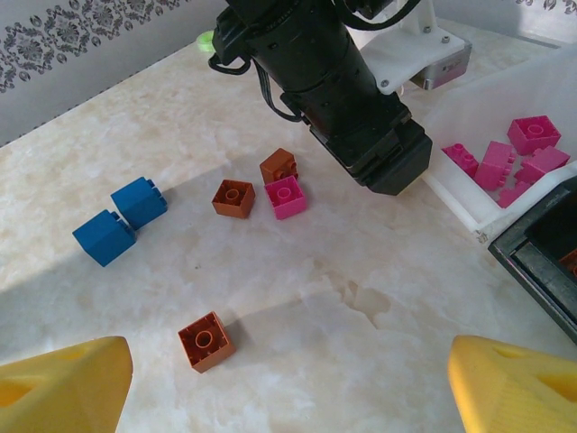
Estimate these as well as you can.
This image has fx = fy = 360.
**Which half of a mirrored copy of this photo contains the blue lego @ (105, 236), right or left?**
Right.

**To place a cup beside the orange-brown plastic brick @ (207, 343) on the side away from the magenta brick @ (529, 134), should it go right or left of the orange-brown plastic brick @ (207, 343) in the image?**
Left.

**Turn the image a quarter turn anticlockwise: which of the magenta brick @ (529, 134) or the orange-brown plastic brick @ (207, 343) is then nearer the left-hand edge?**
The magenta brick.

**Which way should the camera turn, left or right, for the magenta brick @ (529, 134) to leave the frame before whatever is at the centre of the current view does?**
Left.

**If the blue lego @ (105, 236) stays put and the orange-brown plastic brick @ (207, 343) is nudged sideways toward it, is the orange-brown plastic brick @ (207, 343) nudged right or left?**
Left.

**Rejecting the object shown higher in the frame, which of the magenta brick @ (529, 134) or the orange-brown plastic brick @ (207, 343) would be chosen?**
The orange-brown plastic brick.

